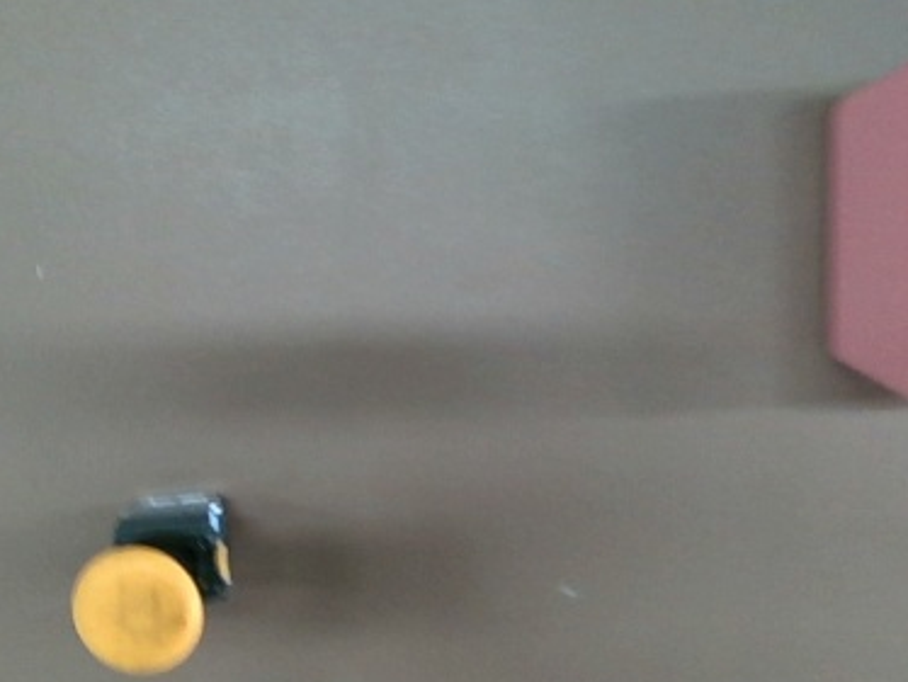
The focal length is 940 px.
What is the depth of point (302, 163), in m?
0.330
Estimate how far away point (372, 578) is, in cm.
35.6
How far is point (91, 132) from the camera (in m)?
0.329
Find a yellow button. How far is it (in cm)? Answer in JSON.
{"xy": [137, 595], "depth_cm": 27.8}
